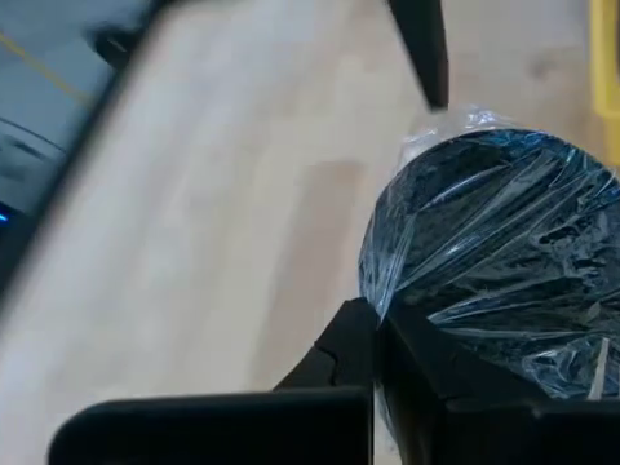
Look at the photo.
Q1. Along the viewing direction, how far away is the spot at x=420, y=287? Round it.
A1. approx. 10 centimeters

Q2. What's the camera depth reading for the spot at x=433, y=120? Round it.
A2. approx. 29 centimeters

Q3. how much further is the spot at x=543, y=196 than the spot at x=175, y=423 from the cam
Round it.
A3. approx. 7 centimeters

Q4. The spot at x=247, y=446 nearer to the lens than the spot at x=346, y=146?
A4. yes

Q5. Less than 59 centimeters between the lens and the spot at x=376, y=47?
A5. yes

Q6. Q: distance between the spot at x=420, y=287 and the spot at x=376, y=47? Round it.
A6. approx. 30 centimeters

